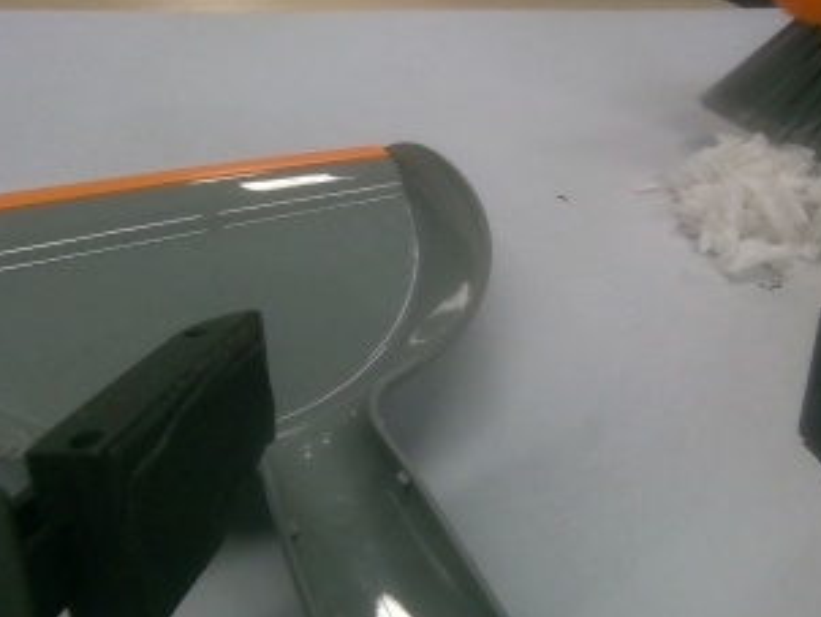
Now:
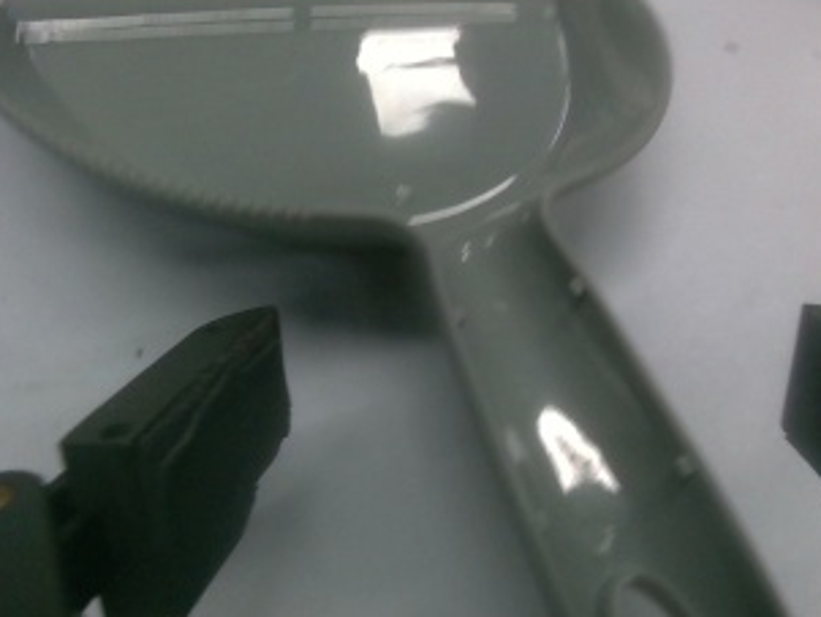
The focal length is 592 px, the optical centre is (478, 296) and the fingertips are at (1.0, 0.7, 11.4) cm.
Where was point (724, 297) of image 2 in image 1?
[571, 434]
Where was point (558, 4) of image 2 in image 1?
[404, 180]
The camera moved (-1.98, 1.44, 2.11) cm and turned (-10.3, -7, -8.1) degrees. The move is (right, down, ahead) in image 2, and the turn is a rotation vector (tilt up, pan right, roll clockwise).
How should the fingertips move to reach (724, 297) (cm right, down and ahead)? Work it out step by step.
In image 1: (571, 434)
Lens distortion: small
Without the rotation = (571, 434) rotated by (10.3, 7, 8.1) degrees = (630, 344)
Disparity in x = 630 - 724 = -94 px
Pixels from centre = 630 - 478 = 152 px
Depth = (focal length * move right - pixels from centre * move ahead) / disparity = (592 * (-1.98) - 152 * 2.11) / (-94) = (-1172.16 - 320.72) / (-94) = -1492.88 / (-94) = 15.9 cm
Right of the camera = (x - centre x) * depth / focal length = (724 - 478) * 15.9 / 592 = 6.6 cm
Down from the camera = (y - centre y) * depth / focal length = (297 - 296) * 15.9 / 592 = 0.0 cm
Offset = (right, down, depth) - fingertips = (6.6, 0.0, 15.9) - (1.0, 0.7, 11.4) = (5.6, -0.7, 4.5) cm
Would closing now pinch that exact spot? no
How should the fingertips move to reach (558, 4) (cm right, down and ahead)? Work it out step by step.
In image 1: (404, 180)
Lens distortion: small
Without the rotation = (404, 180) rotated by (10.3, 7, 8.1) degrees = (500, 61)
Disparity in x = 500 - 558 = -58 px
Pixels from centre = 500 - 478 = 22 px
Depth = (focal length * move right - pixels from centre * move ahead) / disparity = (592 * (-1.98) - 22 * 2.11) / (-58) = (-1172.16 - 46.42) / (-58) = -1218.58 / (-58) = 21.0 cm
Right of the camera = (x - centre x) * depth / focal length = (558 - 478) * 21.0 / 592 = 2.8 cm
Down from the camera = (y - centre y) * depth / focal length = (4 - 296) * 21.0 / 592 = -10.4 cm
Offset = (right, down, depth) - fingertips = (2.8, -10.4, 21.0) - (1.0, 0.7, 11.4) = (1.8, -11.1, 9.6) cm
Would closing now pinch that exact spot? no
